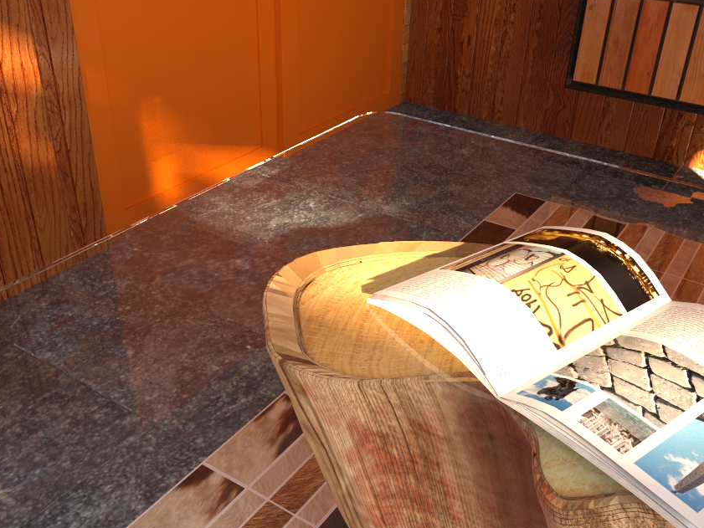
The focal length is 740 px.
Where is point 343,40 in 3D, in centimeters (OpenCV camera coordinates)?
(-3, -89, 297)

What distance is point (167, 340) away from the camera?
80 cm

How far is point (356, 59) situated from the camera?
3.09 metres

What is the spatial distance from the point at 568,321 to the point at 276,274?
0.35 meters

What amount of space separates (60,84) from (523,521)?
1.73 metres

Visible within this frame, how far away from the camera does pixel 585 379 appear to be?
73 cm

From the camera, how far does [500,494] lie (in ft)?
2.04

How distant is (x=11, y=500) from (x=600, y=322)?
0.61m

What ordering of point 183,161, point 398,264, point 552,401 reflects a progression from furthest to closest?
1. point 183,161
2. point 398,264
3. point 552,401

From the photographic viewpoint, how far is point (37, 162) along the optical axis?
6.33 feet

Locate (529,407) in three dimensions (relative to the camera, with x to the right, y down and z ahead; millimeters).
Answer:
(167, 136, 697)

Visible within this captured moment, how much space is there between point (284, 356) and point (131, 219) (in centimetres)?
168

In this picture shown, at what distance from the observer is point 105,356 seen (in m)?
0.77

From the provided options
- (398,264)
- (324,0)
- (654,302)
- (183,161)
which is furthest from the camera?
(324,0)

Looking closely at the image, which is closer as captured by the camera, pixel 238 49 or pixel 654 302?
pixel 654 302

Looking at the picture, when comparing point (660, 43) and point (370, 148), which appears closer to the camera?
point (370, 148)

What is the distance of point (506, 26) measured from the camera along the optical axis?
3106 millimetres

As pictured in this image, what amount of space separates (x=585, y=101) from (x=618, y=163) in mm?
308

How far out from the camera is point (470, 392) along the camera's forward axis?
0.73 metres

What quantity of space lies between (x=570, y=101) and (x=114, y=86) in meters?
1.86

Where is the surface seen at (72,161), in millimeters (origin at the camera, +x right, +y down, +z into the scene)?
(-758, -279, 2020)

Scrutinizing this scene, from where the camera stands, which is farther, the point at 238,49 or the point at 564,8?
the point at 564,8

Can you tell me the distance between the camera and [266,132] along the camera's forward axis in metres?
2.77
